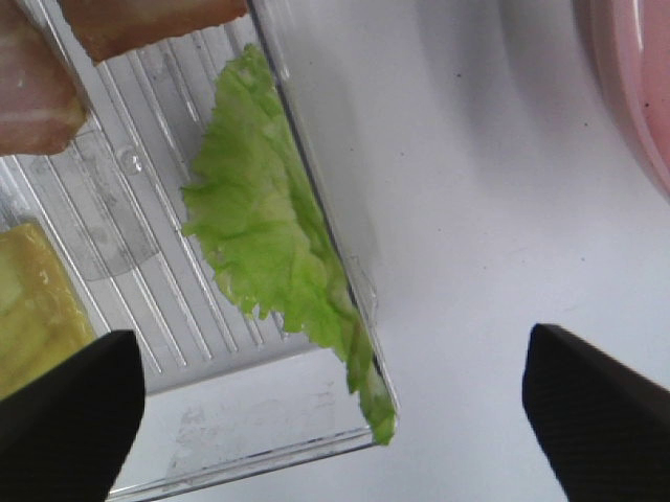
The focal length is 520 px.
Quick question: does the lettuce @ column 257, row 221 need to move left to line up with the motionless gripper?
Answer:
no
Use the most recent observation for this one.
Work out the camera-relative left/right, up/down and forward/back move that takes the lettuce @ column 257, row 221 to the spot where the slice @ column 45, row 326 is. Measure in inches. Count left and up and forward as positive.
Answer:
+3.1, -1.5, +0.7
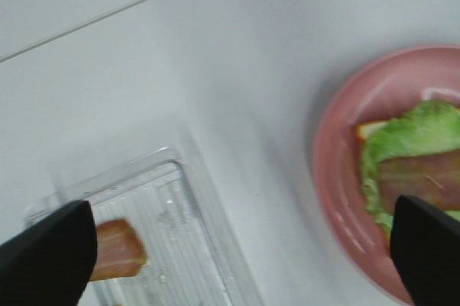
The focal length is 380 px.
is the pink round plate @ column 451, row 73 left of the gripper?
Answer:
no
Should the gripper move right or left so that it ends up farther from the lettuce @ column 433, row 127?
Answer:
left
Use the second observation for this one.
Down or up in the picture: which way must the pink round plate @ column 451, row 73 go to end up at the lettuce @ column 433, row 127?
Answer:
down
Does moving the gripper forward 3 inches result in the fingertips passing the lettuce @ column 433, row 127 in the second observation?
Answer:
no
